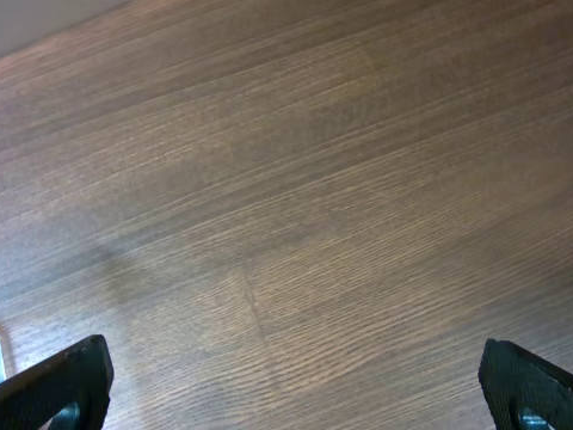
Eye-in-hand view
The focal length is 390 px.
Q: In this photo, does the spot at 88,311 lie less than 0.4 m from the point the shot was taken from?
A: yes
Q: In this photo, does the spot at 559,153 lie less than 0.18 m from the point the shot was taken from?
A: no
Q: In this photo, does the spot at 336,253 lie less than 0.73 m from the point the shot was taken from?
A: yes
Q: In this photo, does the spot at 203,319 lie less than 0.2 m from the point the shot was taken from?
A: no
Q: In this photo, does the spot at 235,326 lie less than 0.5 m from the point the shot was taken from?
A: yes
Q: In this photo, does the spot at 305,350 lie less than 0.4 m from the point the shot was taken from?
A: yes
